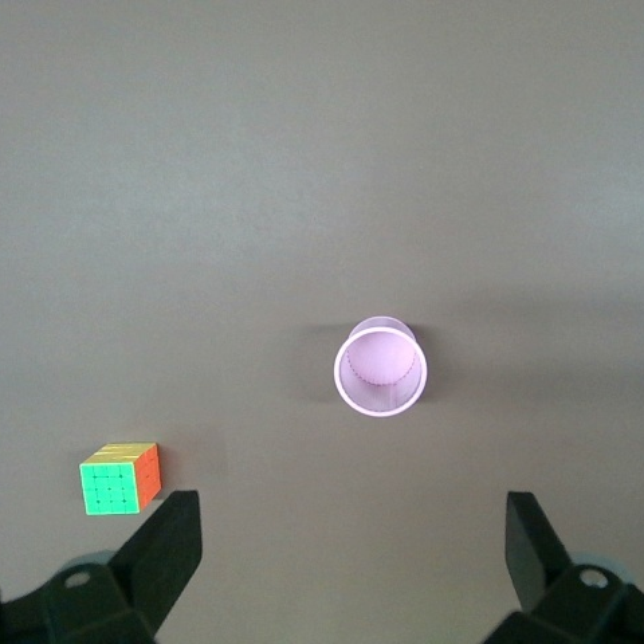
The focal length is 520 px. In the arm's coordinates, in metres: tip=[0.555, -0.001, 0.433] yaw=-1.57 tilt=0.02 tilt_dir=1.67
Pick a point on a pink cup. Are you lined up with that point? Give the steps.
Pink cup: pixel (380, 366)
Going straight down, the gripper lands at: (384, 349)
Gap right in the picture ~ -0.005 m
Gap up in the picture ~ -0.021 m
Picture right, in the arm's axes = (cos(yaw), sin(yaw)) = (cos(-1.57), sin(-1.57)) = (0.001, -1.000)
Picture up, in the arm's axes = (-sin(yaw), cos(yaw)) = (1.000, 0.001)
Move = gap right * picture right + gap up * picture up = -0.005 * (0.001, -1.000) + (-0.021) * (1.000, 0.001) = (-0.021, 0.005) m
New position = tip + move = (0.555, -0.001) + (-0.021, 0.005) = (0.534, 0.004) m
Distance to move = sqrt((-0.021)**2 + 0.005**2) = 0.022 m
Lined up (within 0.02 m)? 0.022 >= 0.02, so no
